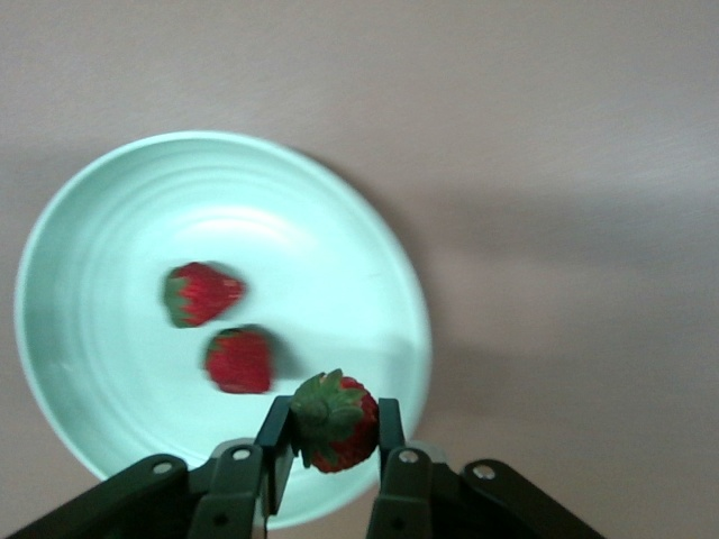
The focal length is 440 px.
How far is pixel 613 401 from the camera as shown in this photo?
0.219 meters

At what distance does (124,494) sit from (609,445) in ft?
0.740

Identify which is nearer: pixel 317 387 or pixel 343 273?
pixel 317 387

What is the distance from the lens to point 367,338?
0.708 feet

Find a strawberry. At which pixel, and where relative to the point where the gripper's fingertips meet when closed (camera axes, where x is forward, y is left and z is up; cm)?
(339, 436), offset (-2.9, -0.3, 1.2)

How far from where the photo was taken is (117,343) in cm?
23.0

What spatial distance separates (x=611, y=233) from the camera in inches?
7.96

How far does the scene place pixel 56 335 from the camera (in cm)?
22.1

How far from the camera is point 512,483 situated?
0.105m

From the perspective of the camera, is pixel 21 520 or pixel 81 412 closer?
pixel 81 412

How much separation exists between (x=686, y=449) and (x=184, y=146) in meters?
0.286

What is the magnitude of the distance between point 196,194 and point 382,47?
4.33 inches

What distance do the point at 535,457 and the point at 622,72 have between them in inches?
7.53

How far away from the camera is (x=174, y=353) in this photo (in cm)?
23.2

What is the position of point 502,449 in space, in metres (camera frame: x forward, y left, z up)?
(0.231, -0.074, -0.093)

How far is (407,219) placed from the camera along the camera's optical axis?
8.24 inches

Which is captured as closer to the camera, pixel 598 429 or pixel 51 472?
pixel 598 429

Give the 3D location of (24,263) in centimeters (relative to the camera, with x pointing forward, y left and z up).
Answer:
(20.4, 16.0, 0.5)
